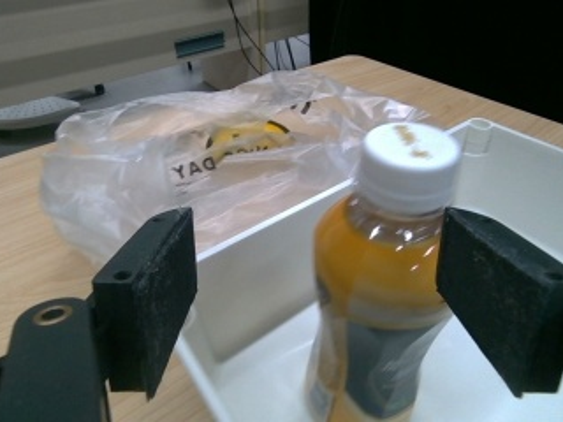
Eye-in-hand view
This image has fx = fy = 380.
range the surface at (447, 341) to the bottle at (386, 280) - 6.1 in.
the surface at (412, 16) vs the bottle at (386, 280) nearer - The bottle at (386, 280).
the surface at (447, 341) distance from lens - 9.8 in.
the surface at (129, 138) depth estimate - 13.6 in.
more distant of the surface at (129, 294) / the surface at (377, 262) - The surface at (377, 262).
